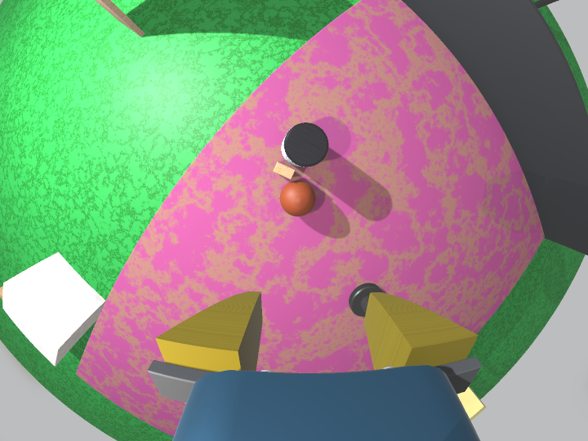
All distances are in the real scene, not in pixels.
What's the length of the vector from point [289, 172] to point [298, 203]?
6 cm
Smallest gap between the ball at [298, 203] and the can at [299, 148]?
3 cm
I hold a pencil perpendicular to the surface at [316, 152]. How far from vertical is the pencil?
0 degrees
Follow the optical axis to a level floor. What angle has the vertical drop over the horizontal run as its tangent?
76 degrees
